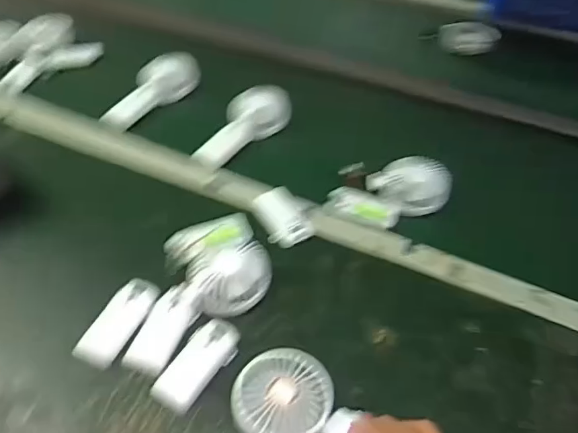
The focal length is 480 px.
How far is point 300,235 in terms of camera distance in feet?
2.025

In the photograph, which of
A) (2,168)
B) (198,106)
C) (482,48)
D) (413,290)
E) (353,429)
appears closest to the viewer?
(353,429)

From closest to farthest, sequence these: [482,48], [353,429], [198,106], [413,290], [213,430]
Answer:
[353,429] → [213,430] → [413,290] → [482,48] → [198,106]

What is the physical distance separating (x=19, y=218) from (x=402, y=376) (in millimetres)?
519

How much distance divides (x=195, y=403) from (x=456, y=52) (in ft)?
3.035

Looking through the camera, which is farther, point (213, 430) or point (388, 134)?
point (388, 134)

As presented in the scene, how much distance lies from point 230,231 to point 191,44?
653mm

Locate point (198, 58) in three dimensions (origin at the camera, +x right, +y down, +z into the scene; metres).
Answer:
(-0.209, -0.366, 1.113)

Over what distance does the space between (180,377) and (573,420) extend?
40.1cm

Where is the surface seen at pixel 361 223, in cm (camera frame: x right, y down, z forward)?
(10.0, 1.0, 66.4)

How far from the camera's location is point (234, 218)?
640 mm

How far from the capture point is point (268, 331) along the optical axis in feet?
1.786

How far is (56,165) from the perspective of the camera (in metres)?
0.689

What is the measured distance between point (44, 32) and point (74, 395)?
2.650 feet

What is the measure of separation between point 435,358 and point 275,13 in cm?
124.7

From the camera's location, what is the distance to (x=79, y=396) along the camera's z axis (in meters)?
0.488

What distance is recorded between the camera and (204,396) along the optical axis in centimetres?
48.6

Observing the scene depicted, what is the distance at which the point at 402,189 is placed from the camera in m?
0.686

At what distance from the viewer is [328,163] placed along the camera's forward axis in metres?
0.705

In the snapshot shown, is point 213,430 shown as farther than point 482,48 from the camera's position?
No

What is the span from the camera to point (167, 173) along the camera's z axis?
2.380ft

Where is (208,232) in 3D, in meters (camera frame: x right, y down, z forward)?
(-0.104, 0.020, 0.615)

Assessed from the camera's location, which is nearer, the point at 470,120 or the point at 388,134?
the point at 470,120
